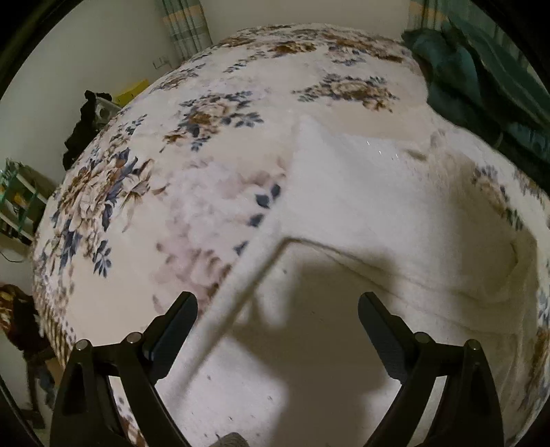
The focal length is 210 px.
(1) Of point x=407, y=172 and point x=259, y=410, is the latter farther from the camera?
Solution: no
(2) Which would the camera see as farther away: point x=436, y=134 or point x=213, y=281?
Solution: point x=436, y=134
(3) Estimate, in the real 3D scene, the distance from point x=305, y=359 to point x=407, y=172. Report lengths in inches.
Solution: ~11 in
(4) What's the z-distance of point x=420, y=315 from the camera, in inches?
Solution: ~7 in
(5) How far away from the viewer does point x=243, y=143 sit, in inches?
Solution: ~12 in
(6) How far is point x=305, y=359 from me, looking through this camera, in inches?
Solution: ~7 in
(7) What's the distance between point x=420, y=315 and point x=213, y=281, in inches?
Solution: ~9 in
